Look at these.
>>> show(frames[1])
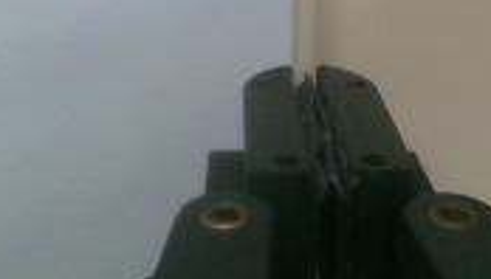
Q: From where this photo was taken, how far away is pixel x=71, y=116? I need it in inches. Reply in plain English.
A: Looking through the camera, pixel x=71, y=116 is about 10.2 in away.
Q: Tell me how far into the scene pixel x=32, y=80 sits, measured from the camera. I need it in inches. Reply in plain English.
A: From the viewpoint of this photo, pixel x=32, y=80 is 10.8 in away.
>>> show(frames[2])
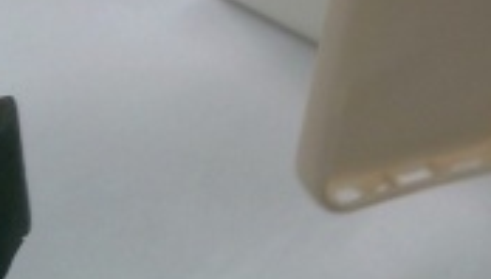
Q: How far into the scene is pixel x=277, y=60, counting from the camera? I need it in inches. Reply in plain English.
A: The camera is separated from pixel x=277, y=60 by 12.7 in.
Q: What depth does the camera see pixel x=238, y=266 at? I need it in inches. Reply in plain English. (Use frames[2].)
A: The camera sees pixel x=238, y=266 at a depth of 8.8 in.
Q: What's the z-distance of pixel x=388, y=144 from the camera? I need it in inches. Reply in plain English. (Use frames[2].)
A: Pixel x=388, y=144 has a depth from the camera of 6.8 in.
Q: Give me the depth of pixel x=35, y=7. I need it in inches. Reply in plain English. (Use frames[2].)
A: The camera sees pixel x=35, y=7 at a depth of 13.5 in.
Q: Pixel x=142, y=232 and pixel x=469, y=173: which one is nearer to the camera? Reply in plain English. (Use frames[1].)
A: Of the two, pixel x=142, y=232 and pixel x=469, y=173, the one nearest the camera is pixel x=469, y=173.
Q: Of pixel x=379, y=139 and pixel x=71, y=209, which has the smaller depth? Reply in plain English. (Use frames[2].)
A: Of pixel x=379, y=139 and pixel x=71, y=209, nearest the camera position is pixel x=379, y=139.
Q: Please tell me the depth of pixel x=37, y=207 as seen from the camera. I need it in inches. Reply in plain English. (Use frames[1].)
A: Pixel x=37, y=207 is at a depth of 9.0 in.
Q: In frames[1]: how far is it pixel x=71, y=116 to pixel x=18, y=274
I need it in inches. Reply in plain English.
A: The 3D distance between pixel x=71, y=116 and pixel x=18, y=274 comes to 2.9 in.
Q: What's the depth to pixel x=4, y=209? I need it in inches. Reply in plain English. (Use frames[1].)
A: The distance between the camera and pixel x=4, y=209 comes out to 9.0 in.
